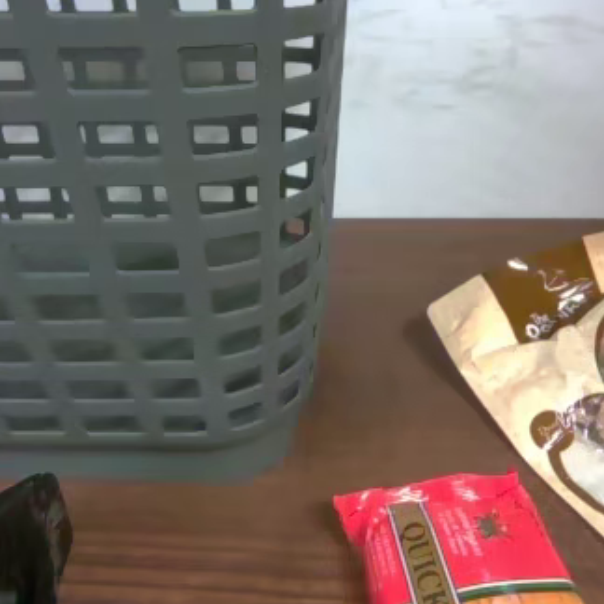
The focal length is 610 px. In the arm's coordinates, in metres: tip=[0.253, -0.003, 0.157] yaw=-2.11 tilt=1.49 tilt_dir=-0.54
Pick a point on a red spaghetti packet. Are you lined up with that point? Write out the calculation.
Red spaghetti packet: pixel (444, 534)
Where the gripper would land if lowered vertically: below the picture
Gap right in the picture ≈ 0.033 m
Gap up in the picture ≈ 0.105 m
Picture right, in the arm's axes = (cos(yaw), sin(yaw)) = (cos(-2.11), sin(-2.11)) = (-0.513, -0.858)
Picture up, in the arm's axes = (-sin(yaw), cos(yaw)) = (0.858, -0.513)
Move = gap right × picture right + gap up × picture up = 0.033 × (-0.513, -0.858) + 0.105 × (0.858, -0.513) = (0.073, -0.082) m
Goal = tip + move = (0.253, -0.003) + (0.073, -0.082) = (0.326, -0.085) m
Distance to move = √(0.073² + (-0.082)²) = 0.110 m
Lined up (within 0.02 m)? 0.110 ≥ 0.02, so no
